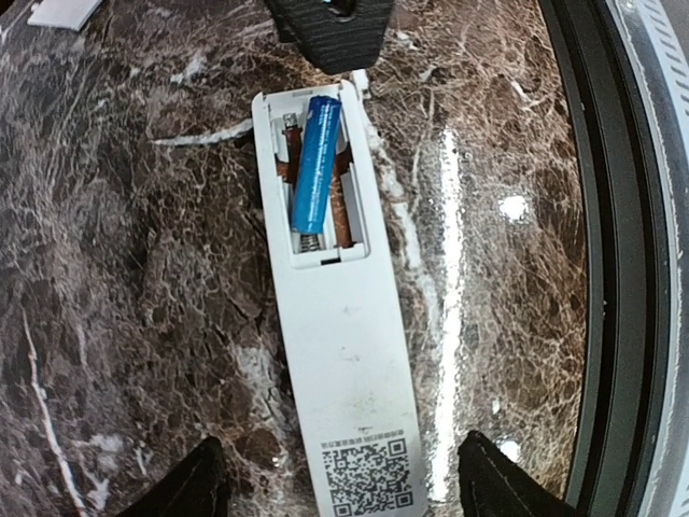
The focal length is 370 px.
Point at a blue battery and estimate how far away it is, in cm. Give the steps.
Position in the image: (321, 131)
Edges: (306, 234), (327, 96)
Span in the image = √((327 - 306)² + (234 - 96)²) = 140 px
True span ≈ 4.2 cm
Depth = focal length · true span / span in the image = 370 · 4.2 / 140 = 11.1 cm
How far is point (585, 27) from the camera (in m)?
0.144
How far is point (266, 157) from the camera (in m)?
0.111
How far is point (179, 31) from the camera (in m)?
0.139
